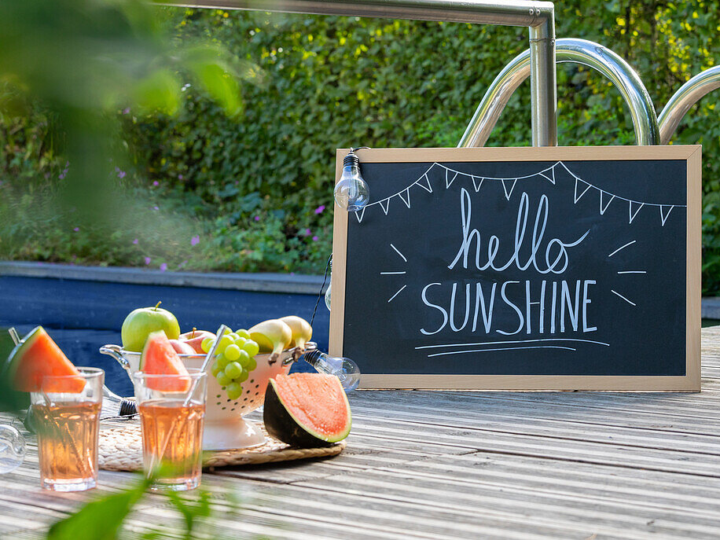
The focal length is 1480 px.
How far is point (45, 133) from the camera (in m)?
1.01
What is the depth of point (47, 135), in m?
1.01
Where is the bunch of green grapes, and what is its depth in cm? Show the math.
Pixel: (233, 360)
Endpoints: (230, 399), (233, 332)
Size in the image = √((233 - 230)² + (399 - 332)²) = 67 px
Physical size ≈ 9.0 cm
Depth = focal length · physical size / size in the image = 1480 · 9.0 / 67 = 198.8 cm
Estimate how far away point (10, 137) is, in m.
1.01
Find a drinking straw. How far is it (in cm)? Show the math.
Pixel: (191, 391)
Endpoints: (148, 476), (224, 325)
Size in the image = √((224 - 148)² + (476 - 325)²) = 169 px
Physical size ≈ 22.2 cm
Depth = focal length · physical size / size in the image = 1480 · 22.2 / 169 = 194.4 cm
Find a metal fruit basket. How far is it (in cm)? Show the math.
Pixel: (217, 400)
Endpoints: (100, 351), (260, 405)
Size in the image = √((260 - 100)² + (405 - 351)²) = 169 px
Physical size ≈ 23.5 cm
Depth = focal length · physical size / size in the image = 1480 · 23.5 / 169 = 205.8 cm
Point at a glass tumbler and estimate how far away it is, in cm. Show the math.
Pixel: (68, 429)
Endpoints: (65, 490), (78, 368)
Size in the image = √((78 - 65)² + (490 - 368)²) = 123 px
Physical size ≈ 15.0 cm
Depth = focal length · physical size / size in the image = 1480 · 15.0 / 123 = 180.5 cm
